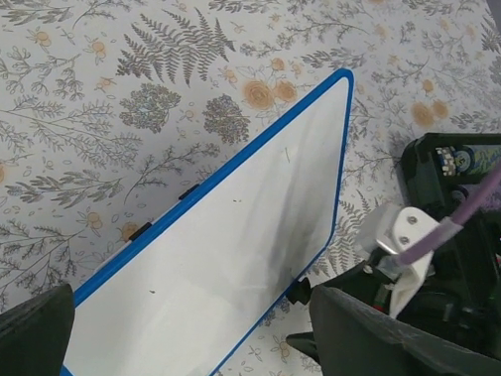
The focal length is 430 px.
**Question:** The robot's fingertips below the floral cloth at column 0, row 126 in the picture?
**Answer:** yes

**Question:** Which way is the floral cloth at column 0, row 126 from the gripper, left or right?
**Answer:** left

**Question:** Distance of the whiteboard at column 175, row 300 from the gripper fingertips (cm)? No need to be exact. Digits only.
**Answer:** 14

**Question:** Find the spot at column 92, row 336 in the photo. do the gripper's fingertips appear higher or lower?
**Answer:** higher

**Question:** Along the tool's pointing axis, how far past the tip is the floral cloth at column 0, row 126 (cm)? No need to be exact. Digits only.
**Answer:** 27

